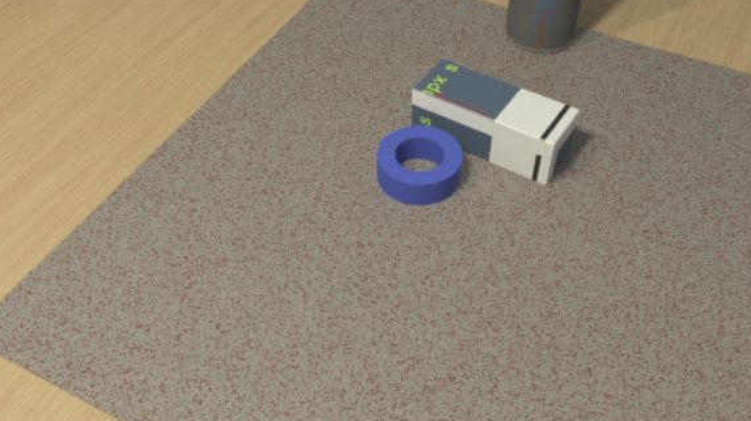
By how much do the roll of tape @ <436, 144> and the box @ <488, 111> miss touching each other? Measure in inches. 0.3 in
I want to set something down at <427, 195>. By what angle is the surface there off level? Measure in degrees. 90°
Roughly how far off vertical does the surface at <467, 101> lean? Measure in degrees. 89°
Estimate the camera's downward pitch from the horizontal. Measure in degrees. 47°
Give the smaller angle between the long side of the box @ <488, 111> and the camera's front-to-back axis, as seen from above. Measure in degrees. 56°
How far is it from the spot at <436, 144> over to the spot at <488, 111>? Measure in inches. 1.6 in
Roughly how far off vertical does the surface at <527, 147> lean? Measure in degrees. 0°
